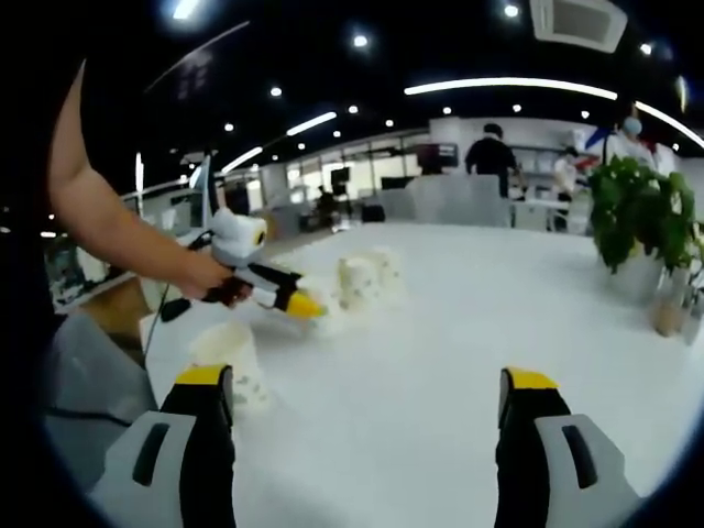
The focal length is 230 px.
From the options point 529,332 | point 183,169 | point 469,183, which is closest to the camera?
point 529,332

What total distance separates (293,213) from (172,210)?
3471mm

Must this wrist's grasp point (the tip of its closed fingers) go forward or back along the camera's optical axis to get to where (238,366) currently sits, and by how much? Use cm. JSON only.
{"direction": "forward", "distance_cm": 4.4}

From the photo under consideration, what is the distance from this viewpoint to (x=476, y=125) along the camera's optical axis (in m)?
3.81

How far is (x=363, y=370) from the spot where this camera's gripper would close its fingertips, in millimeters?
152

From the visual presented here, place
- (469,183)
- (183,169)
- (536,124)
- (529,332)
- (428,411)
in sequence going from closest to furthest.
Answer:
(428,411)
(529,332)
(469,183)
(536,124)
(183,169)

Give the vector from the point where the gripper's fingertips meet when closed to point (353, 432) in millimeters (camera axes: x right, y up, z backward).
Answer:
(-20, -99, -50)

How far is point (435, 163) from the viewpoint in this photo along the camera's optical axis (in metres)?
2.75

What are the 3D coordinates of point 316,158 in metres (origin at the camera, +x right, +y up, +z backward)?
(-1.172, 2.709, -5.292)

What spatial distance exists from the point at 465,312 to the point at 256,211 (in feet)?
19.45

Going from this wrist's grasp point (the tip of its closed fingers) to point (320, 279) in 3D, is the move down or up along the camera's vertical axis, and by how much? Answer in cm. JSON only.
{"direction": "up", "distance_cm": 3.7}

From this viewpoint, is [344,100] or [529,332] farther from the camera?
[344,100]

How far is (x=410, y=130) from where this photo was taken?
15.855ft

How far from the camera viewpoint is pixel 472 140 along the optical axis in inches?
157.51

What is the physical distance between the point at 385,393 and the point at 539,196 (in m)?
4.94

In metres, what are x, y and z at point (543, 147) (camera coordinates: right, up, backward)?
(3.533, 2.346, -3.083)

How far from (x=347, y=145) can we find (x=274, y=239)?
2910 mm

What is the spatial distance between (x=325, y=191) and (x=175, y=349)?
18.418 ft

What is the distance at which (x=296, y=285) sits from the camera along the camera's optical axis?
0.33 metres

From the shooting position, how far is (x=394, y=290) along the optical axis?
43.3 centimetres

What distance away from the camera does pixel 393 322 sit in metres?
0.36

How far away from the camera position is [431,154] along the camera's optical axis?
2706 mm

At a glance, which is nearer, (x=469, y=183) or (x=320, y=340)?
(x=320, y=340)

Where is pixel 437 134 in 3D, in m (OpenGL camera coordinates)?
(1.648, 2.969, -4.424)

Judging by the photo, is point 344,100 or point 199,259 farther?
point 344,100

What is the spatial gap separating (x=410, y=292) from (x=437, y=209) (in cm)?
81.3

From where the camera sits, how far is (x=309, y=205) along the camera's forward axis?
5586mm
